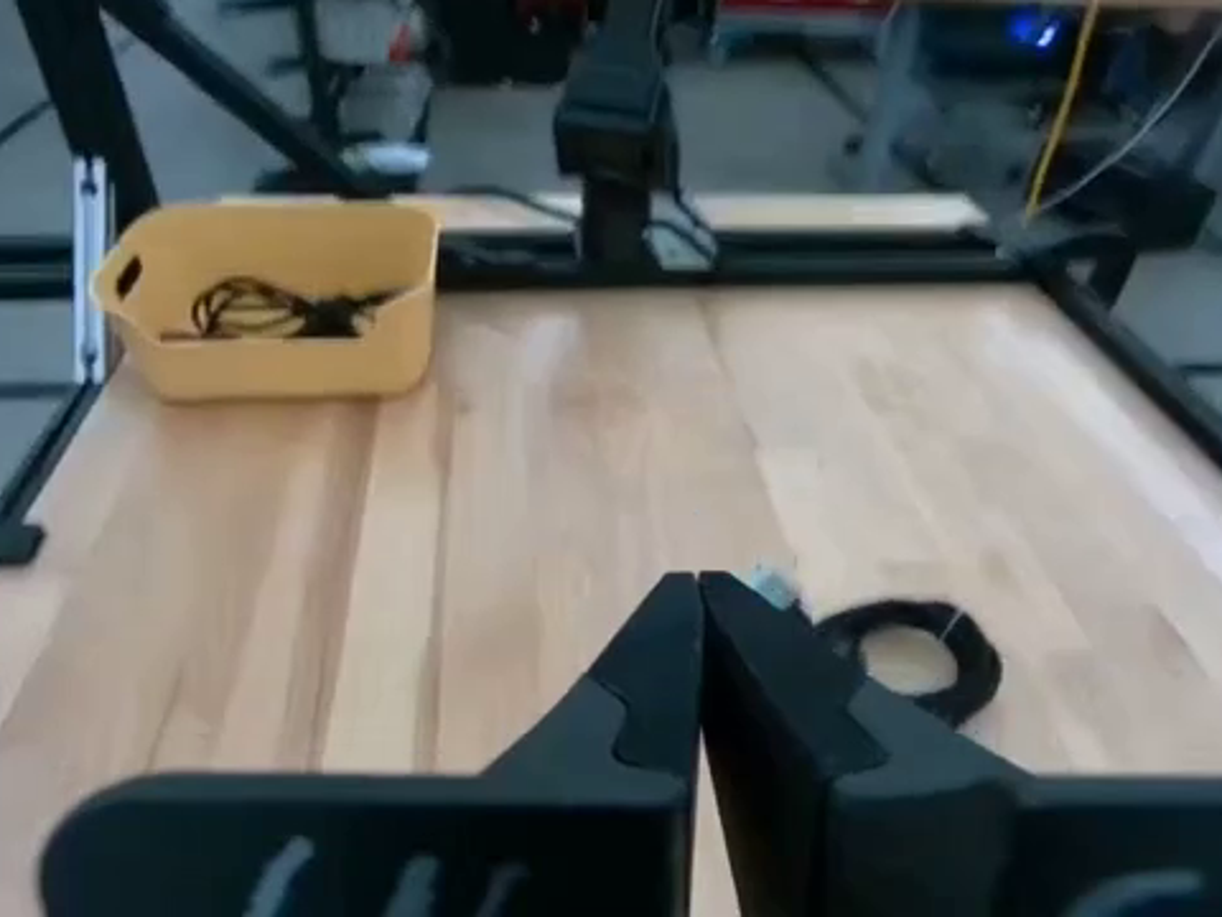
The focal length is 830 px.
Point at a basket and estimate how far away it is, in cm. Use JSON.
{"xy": [316, 245], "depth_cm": 56.5}
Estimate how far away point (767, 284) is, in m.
0.661
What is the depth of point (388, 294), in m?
0.574
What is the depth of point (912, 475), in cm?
49.5
